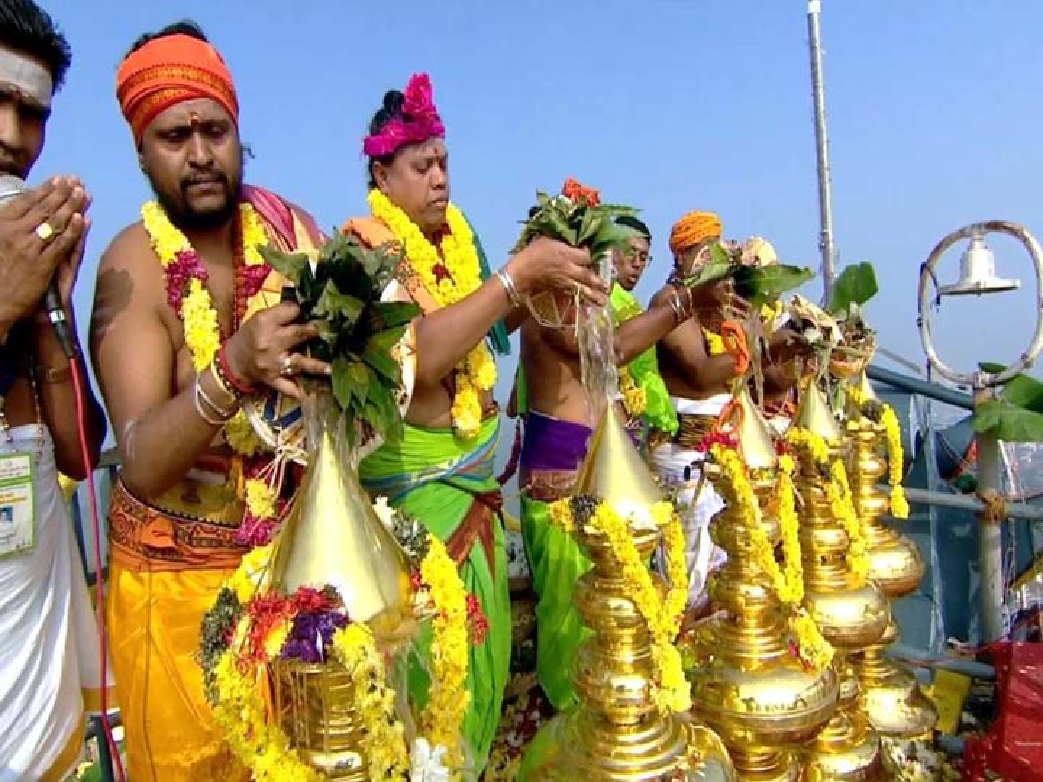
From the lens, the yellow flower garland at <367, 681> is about 1.3 meters away.
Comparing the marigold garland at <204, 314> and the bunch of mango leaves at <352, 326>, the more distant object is the marigold garland.
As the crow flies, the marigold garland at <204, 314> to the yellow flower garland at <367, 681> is 0.8 meters.
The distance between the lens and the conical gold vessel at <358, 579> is 1.3 meters.
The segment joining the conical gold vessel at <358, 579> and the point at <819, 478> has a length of 1.4 meters.
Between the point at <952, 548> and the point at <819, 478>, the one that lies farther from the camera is the point at <952, 548>.
